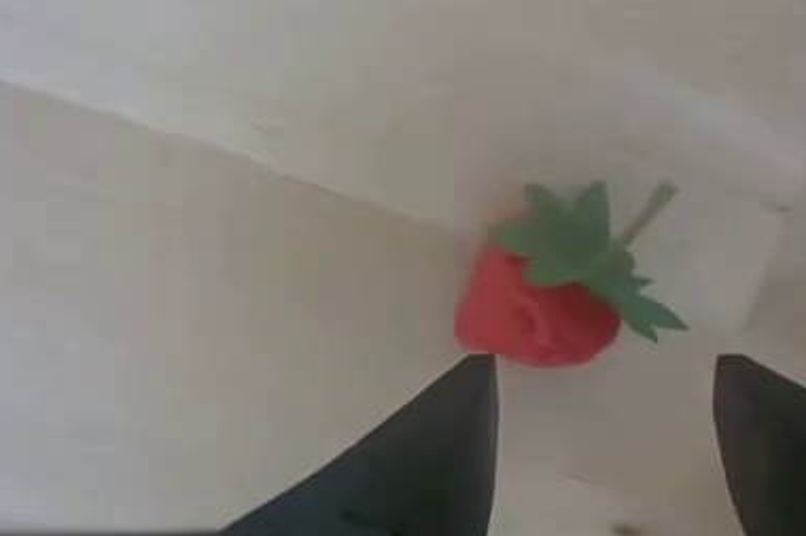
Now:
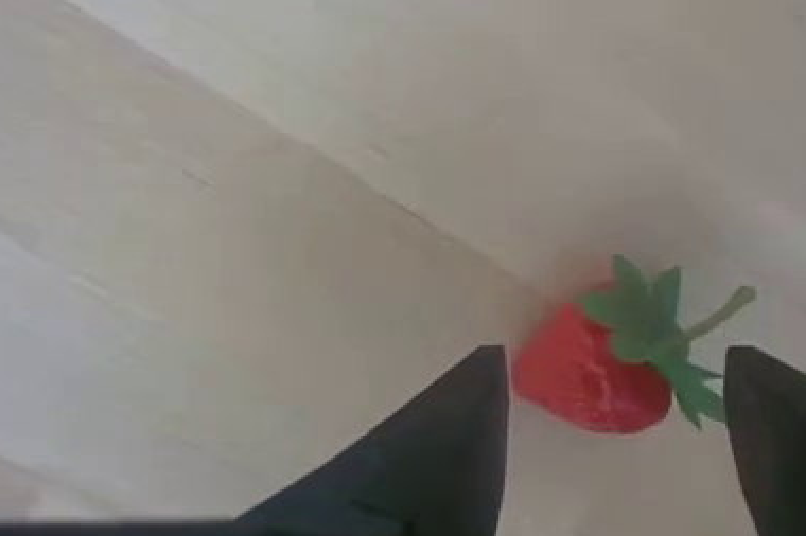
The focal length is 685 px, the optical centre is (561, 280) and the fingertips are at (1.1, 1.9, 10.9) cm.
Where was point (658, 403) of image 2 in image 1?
[604, 325]
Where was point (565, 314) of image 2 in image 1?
[488, 256]
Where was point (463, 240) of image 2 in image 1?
[373, 201]
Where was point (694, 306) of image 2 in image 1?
[619, 218]
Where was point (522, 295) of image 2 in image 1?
[446, 244]
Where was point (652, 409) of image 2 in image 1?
[598, 333]
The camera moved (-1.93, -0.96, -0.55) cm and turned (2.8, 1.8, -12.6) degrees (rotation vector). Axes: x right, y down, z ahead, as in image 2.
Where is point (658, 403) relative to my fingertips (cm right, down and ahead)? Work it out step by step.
In image 1: (604, 325)
Lens distortion: small
Without the rotation = (604, 325) rotated by (-2.8, -1.8, 12.6) degrees = (568, 364)
Disparity in x = 568 - 658 = -90 px
Pixels from centre = 568 - 561 = 7 px
Depth = (focal length × move right - pixels from centre × move ahead) / disparity = (685 × (-1.93) - 7 × (-0.55)) / (-90) = (-1322.05 - (-3.85)) / (-90) = -1318.2 / (-90) = 14.6 cm
Right of the camera = (x - centre x) × depth / focal length = (658 - 561) × 14.6 / 685 = 2.1 cm
Down from the camera = (y - centre y) × depth / focal length = (403 - 280) × 14.6 / 685 = 2.6 cm
From the fingertips = (right, down, depth) - fingertips = (2.1, 2.6, 14.6) - (1.1, 1.9, 10.9) = (1.0, 0.7, 3.7) cm
Is that point where the fingertips would close? no
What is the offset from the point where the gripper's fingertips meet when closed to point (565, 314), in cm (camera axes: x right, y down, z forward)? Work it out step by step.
In image 1: (488, 256)
Lens distortion: small
Without the rotation = (488, 256) rotated by (-2.8, -1.8, 12.6) degrees = (470, 271)
Disparity in x = 470 - 565 = -95 px
Pixels from centre = 470 - 561 = -91 px
Depth = (focal length × move right - pixels from centre × move ahead) / disparity = (685 × (-1.93) - (-91) × (-0.55)) / (-95) = (-1322.05 - 50.05) / (-95) = -1372.1 / (-95) = 14.4 cm
Right of the camera = (x - centre x) × depth / focal length = (565 - 561) × 14.4 / 685 = 0.1 cm
Down from the camera = (y - centre y) × depth / focal length = (314 - 280) × 14.4 / 685 = 0.7 cm
From the fingertips = (right, down, depth) - fingertips = (0.1, 0.7, 14.4) - (1.1, 1.9, 10.9) = (-1.0, -1.2, 3.5) cm
Is that point where the fingertips would close? no
